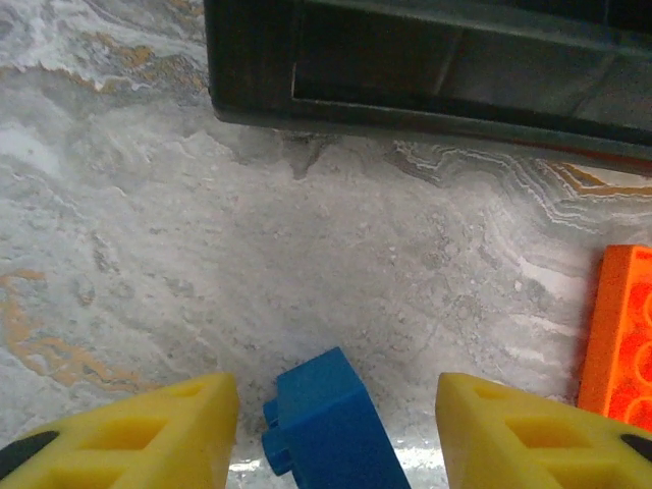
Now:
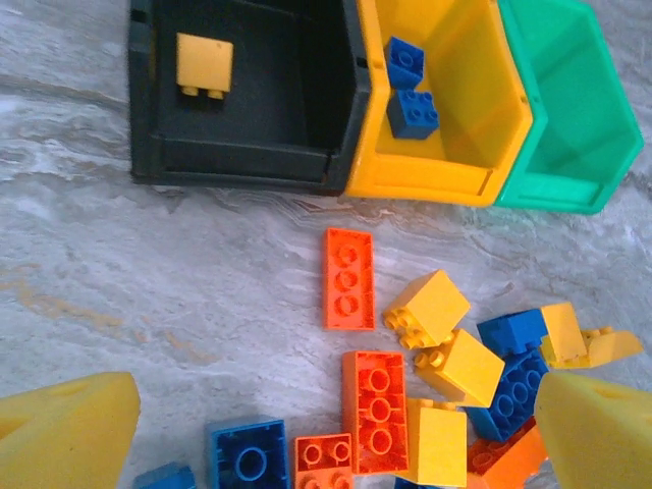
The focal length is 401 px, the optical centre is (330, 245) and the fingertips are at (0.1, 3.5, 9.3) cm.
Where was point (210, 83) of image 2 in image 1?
out of view
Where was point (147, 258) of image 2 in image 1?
[244, 273]
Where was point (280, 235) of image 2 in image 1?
[512, 242]
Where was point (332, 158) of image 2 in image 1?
out of view
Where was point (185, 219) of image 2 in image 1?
[327, 193]
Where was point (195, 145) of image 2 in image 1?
[385, 20]
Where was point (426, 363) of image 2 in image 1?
out of view
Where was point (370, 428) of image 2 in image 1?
out of view
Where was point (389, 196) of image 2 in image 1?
out of view
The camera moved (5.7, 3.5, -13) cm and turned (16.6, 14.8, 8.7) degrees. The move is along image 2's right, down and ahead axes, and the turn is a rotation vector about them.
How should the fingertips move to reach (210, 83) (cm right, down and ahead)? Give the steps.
In image 1: out of view, so can't triangulate
Depth: about 24.9 cm
Right of the camera: about -7.6 cm
Down from the camera: about -10.2 cm
Offset = (right, down, depth) - fingertips = (-7.6, -10.2, 24.9) - (0.1, 3.5, 9.3) = (-7.7, -13.7, 15.6) cm
Between the fingers? no
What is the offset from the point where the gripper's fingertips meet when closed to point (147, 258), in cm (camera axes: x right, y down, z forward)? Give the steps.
In image 1: (244, 273)
Lens distortion: small
Without the rotation = (244, 273) rotated by (-16.6, -14.8, -8.7) degrees = (131, 429)
Parallax in y = 429 - 258 = 171 px
Pixels from centre = 429 - 245 = 184 px
Depth = (focal length * move down - pixels from centre * move ahead) / parallax = (401 * 3.5 - 184 * (-13)) / 171 = (1403.5 - (-2392)) / 171 = 3795.5 / 171 = 22.2 cm
Right of the camera = (x - centre x) * depth / focal length = (147 - 330) * 22.2 / 401 = -10.1 cm
Down from the camera = (y - centre y) * depth / focal length = (258 - 245) * 22.2 / 401 = 0.7 cm
Offset = (right, down, depth) - fingertips = (-10.1, 0.7, 22.2) - (0.1, 3.5, 9.3) = (-10.2, -2.8, 12.9) cm
Between the fingers? no
